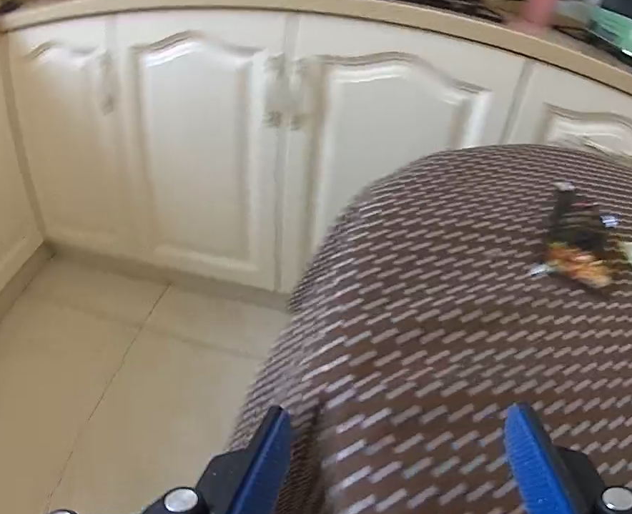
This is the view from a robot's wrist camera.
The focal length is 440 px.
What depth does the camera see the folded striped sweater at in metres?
This photo doesn't show any folded striped sweater.

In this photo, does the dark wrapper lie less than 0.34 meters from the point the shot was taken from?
Yes

